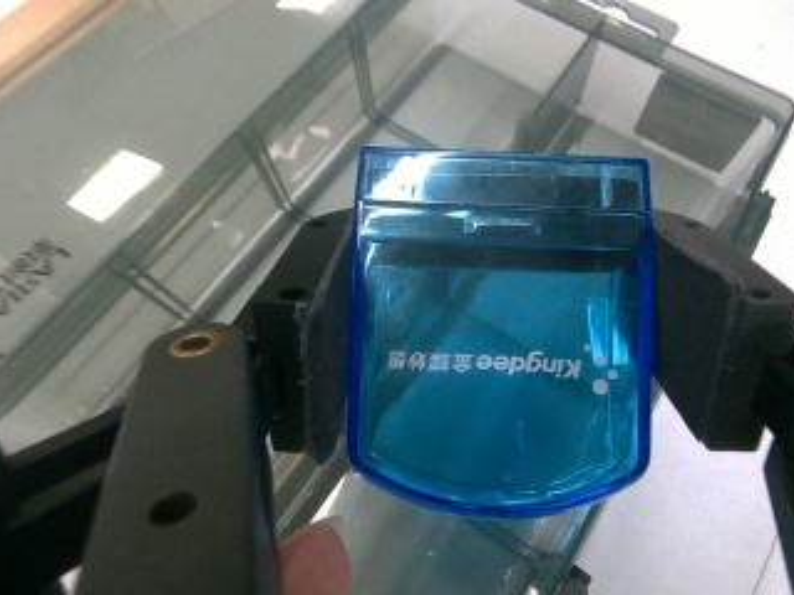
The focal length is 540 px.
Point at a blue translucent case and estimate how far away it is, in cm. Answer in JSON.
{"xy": [502, 278], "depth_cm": 8.4}
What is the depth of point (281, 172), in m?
0.188
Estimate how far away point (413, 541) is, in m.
0.147
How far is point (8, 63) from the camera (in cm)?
20.7
